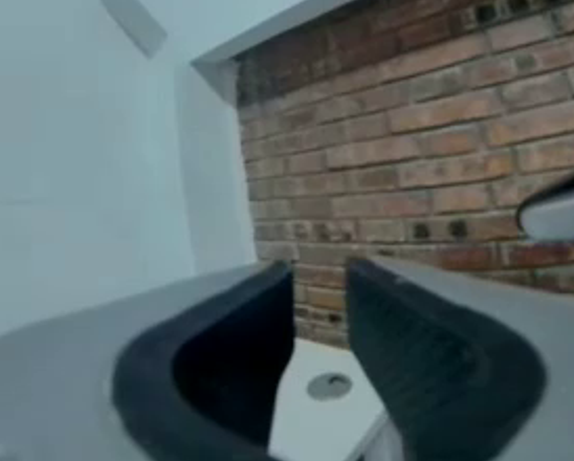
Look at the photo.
Which would the camera see as farther away: the spot at (179, 260) or the spot at (15, 99)?
a: the spot at (179, 260) b: the spot at (15, 99)
a
Could you estimate how far the spot at (474, 260) is from the camera?
a: 0.58 metres b: 1.13 metres
a
Camera-to-spot at (162, 156) range?
a: 0.34 metres b: 0.83 metres c: 0.53 metres
b
What's the range from the camera to the spot at (380, 254)?
a: 2.60 metres b: 1.35 metres c: 4.99 metres d: 0.71 metres
d
The spot at (42, 313) closer than the spot at (508, 317)?
a: Yes b: No
b
Tell me the distance between the spot at (42, 313) and the spot at (508, 317).
a: 0.90 metres b: 0.46 metres c: 1.74 metres d: 3.36 metres
a
